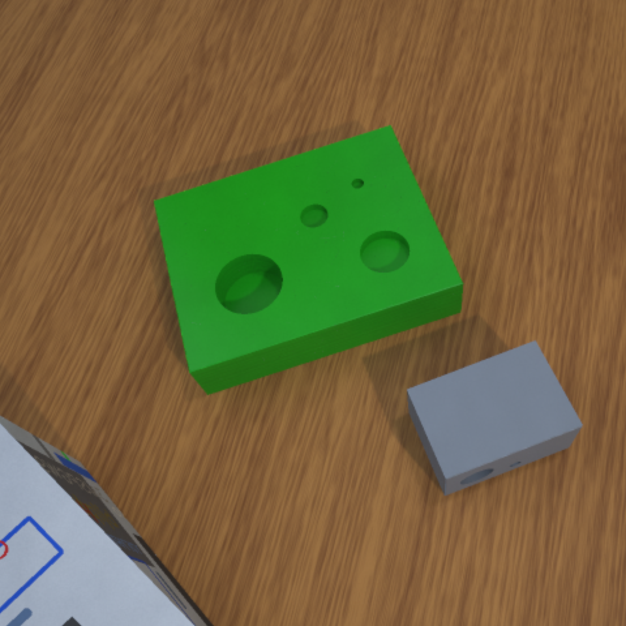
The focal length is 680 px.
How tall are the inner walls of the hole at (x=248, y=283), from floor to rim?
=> 1.8 centimeters
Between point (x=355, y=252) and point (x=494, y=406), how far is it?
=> 10.4 centimeters
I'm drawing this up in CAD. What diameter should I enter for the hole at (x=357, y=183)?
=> 0.7 centimeters
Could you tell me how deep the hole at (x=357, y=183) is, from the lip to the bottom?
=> 0.3 centimeters
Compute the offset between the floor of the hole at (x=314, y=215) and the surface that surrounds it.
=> 0.5 centimeters
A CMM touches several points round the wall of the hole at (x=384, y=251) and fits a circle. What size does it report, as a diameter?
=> 2.5 centimeters
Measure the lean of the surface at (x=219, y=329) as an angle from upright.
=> 90 deg
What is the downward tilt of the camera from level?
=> 61 deg
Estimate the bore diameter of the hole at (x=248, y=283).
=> 3.5 centimeters
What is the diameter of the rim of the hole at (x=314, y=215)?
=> 1.5 centimeters
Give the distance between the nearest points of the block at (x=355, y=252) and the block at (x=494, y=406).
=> 4.1 centimeters
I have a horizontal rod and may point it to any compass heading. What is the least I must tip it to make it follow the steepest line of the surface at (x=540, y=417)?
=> 0 deg
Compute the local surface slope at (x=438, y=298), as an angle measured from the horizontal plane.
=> 89 deg
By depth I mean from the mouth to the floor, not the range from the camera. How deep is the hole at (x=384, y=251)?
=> 0.7 centimeters
